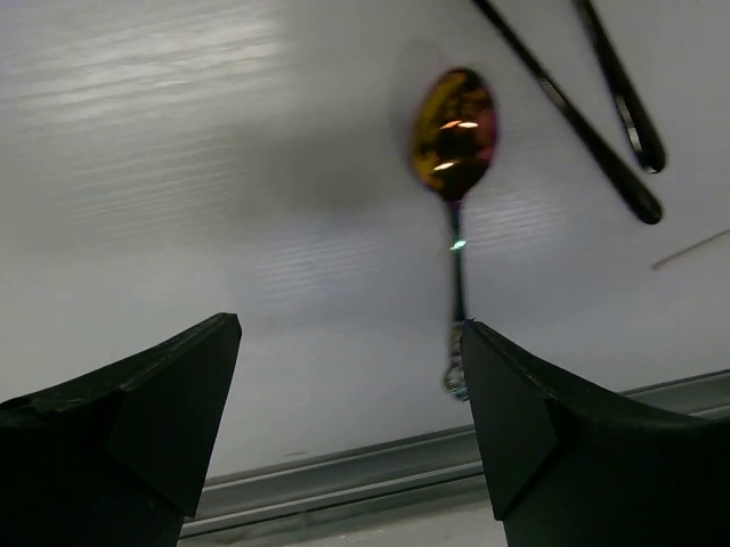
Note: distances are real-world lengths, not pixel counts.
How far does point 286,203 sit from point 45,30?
0.099 metres

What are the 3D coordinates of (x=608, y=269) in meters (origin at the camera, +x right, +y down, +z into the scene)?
(0.117, -0.004, 0.214)

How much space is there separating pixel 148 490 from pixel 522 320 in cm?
18.1

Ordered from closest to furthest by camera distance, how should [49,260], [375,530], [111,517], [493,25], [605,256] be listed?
[111,517] < [493,25] < [49,260] < [605,256] < [375,530]

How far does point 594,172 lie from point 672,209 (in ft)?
0.149

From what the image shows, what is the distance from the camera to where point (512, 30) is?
163mm

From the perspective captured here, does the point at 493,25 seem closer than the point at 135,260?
Yes

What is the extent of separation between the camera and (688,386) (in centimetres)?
26.6

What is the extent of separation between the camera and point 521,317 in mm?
222

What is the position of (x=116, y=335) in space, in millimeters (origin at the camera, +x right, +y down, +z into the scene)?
(-115, 27, 206)

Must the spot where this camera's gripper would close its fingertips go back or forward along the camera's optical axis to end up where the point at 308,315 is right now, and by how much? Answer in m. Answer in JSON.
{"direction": "forward", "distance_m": 0.061}

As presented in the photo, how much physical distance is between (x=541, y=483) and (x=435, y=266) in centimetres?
13.0

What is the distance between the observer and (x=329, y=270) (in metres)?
0.200

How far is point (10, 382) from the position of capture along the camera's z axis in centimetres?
21.2

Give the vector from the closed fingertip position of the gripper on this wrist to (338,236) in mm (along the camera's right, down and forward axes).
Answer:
(-5, -34, 44)

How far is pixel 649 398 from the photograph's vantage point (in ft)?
0.868

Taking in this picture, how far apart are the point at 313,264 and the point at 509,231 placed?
0.291 ft

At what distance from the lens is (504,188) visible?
0.625 ft

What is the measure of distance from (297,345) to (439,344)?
0.071 m

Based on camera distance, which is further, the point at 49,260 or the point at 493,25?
the point at 49,260

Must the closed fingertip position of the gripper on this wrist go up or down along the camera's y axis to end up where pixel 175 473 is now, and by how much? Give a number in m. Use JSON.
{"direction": "down", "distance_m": 0.029}

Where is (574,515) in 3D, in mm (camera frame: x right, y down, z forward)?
(33, 38, 70)

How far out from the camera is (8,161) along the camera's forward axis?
168 millimetres

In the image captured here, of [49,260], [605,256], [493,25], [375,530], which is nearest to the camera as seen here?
[493,25]

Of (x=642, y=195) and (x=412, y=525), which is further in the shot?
(x=412, y=525)

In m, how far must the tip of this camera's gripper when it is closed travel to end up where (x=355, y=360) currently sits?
0.079

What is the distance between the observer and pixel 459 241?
0.656ft
